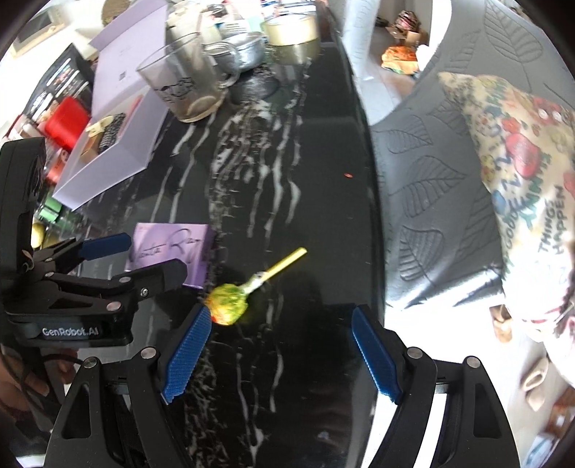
the lollipop located at (228, 301) depth estimate: 0.134 m
spatial distance the lollipop located at (228, 301) to the surface at (207, 274): 0.046 m
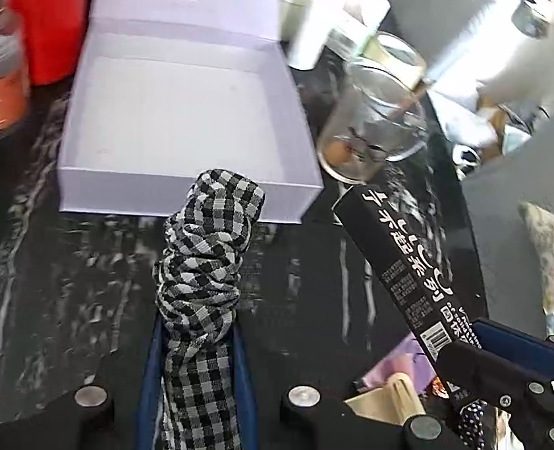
the black-and-white checked fabric scrunchie located at (205, 296) depth estimate: 0.106 m
spatial distance the surface at (506, 29) to the black-and-white checked fabric scrunchie located at (205, 296): 2.365 m
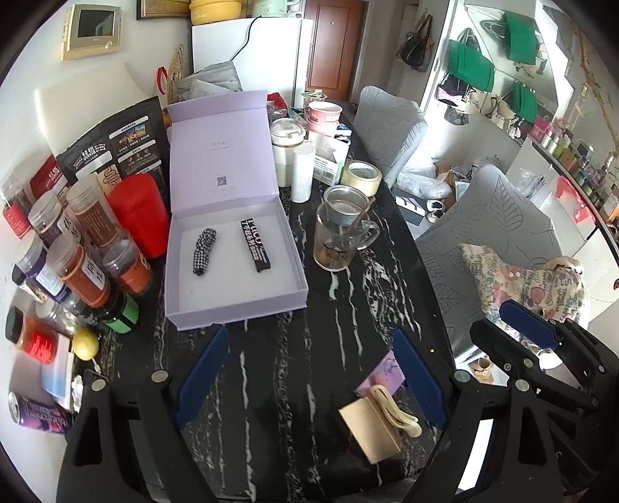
the houndstooth hair clip located at (204, 250) depth estimate: 0.410 m
spatial distance the surface at (265, 399) to the houndstooth hair clip located at (204, 250): 0.279 m
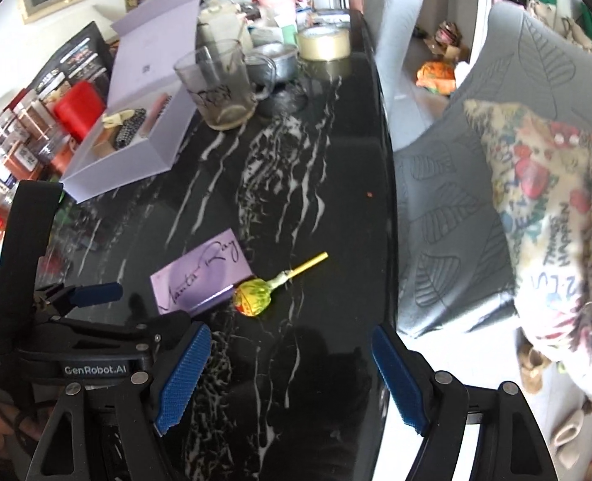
the surface at (325, 245) depth estimate: 0.211 m
spatial distance the surface at (446, 95) to the yellow stick located at (255, 296): 2.022 m
